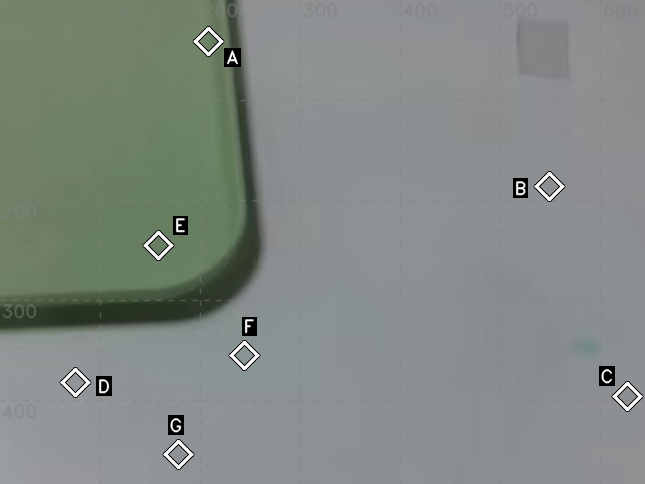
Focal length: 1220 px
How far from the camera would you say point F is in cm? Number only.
39.4
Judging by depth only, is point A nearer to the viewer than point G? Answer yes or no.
No.
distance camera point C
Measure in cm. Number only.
40.1
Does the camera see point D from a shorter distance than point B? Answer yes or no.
Yes.
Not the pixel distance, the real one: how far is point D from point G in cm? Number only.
4.1
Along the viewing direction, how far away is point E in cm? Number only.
41.1
